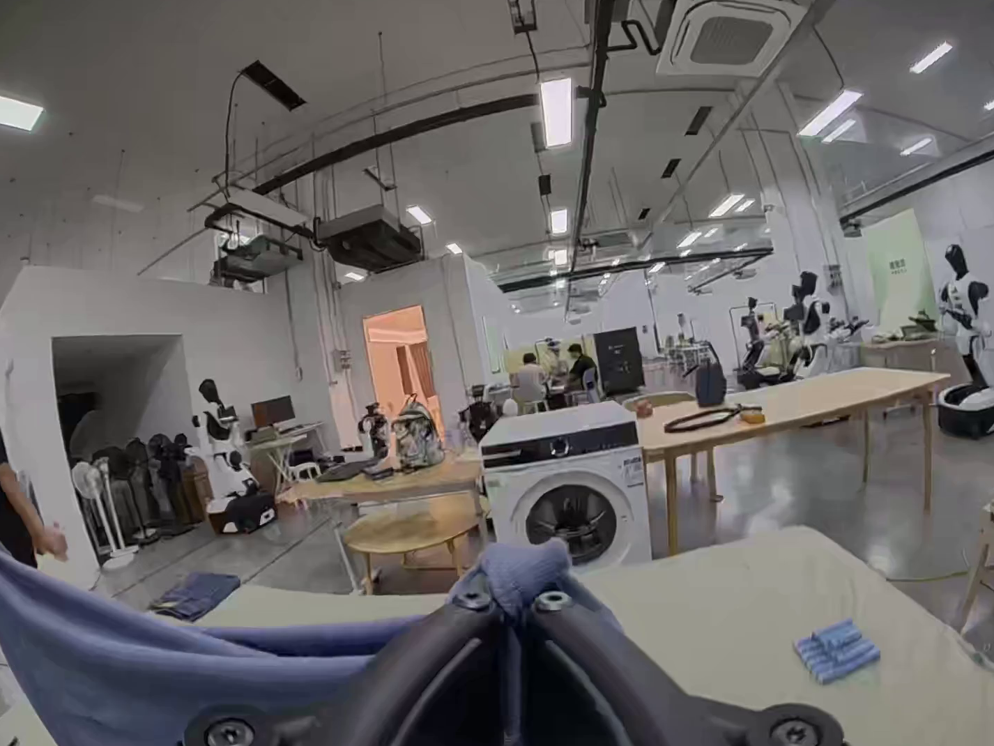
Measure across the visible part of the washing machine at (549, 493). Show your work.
True size ≈ 58.8 cm
Opposite edges: (489, 503), (644, 478)
Apparent size = √((644 − 489)² + (503 − 478)²) = 157 px
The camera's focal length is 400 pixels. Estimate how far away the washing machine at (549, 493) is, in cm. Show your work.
Distance from the camera = focal length × true size ÷ apparent size = 400 × 58.8 ÷ 157 = 149.8 cm
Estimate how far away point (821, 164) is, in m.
4.452
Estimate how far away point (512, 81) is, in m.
4.432
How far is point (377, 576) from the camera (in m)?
2.184
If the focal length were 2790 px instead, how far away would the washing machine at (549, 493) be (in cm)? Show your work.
Distance from the camera = focal length × true size ÷ apparent size = 2790 × 58.8 ÷ 157 = 1044.9 cm
